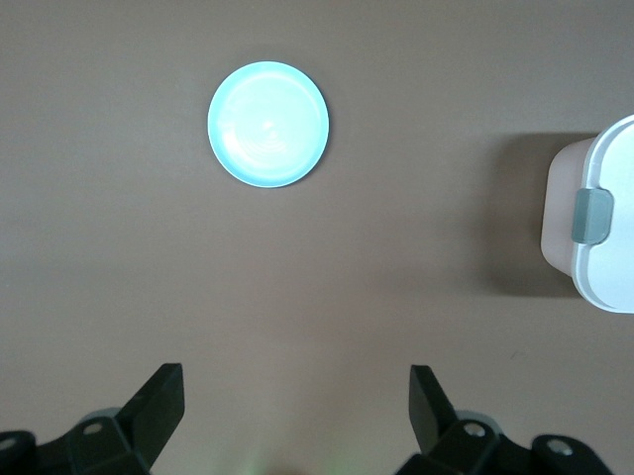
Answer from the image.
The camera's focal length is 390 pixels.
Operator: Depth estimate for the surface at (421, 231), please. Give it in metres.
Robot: 0.613 m.
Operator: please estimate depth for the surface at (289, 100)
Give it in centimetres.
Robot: 58.3 cm.
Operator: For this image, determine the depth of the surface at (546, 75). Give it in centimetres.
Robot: 56.4 cm.
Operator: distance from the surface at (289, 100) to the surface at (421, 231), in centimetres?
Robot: 28.9 cm.
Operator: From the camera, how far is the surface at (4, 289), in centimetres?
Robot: 66.5 cm.
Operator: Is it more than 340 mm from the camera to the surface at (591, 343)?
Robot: Yes.
